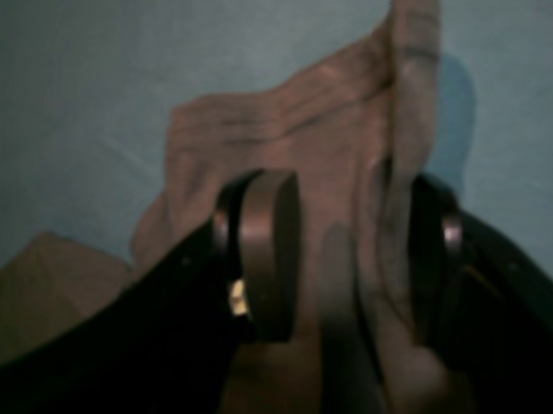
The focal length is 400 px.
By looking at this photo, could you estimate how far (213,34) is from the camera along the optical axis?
164 millimetres

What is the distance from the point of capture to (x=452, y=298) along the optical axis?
0.257 feet

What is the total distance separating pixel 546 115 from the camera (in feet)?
0.269

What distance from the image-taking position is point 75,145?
0.819 ft

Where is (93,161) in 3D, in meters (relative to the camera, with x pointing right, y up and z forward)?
(-0.095, 0.024, 0.236)

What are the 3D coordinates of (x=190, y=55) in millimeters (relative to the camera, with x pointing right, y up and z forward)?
(-33, 61, 174)

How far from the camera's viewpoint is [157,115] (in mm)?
192

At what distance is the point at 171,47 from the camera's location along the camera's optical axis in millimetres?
182

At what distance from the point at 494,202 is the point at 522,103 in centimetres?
2.4

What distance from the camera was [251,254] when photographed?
0.085 m

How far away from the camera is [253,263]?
85 mm

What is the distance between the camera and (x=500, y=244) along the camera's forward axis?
0.247 ft

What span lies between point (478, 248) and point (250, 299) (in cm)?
4.9

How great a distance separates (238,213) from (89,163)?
178 mm

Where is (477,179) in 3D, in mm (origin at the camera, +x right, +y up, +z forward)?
(49, 7, 92)
